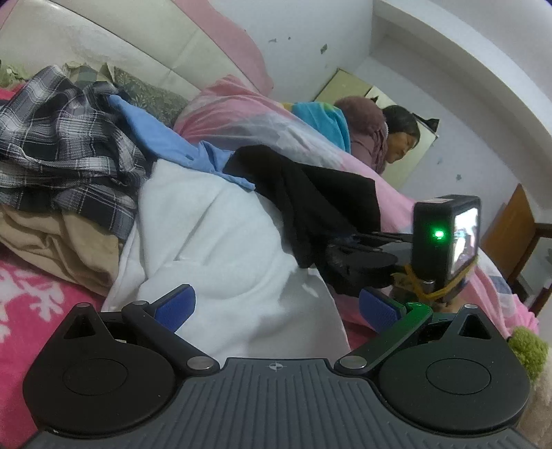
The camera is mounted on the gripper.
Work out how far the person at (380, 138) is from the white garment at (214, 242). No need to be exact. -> Looks like 30 inches.
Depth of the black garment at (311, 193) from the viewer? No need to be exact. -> The camera is 14 inches from the black garment at (311, 193).
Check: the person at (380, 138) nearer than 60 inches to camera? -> Yep.
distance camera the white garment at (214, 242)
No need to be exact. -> About 9 inches from the camera.
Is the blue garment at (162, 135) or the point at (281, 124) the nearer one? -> Going with the blue garment at (162, 135).
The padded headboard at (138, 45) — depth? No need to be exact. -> Somewhere near 22 inches.
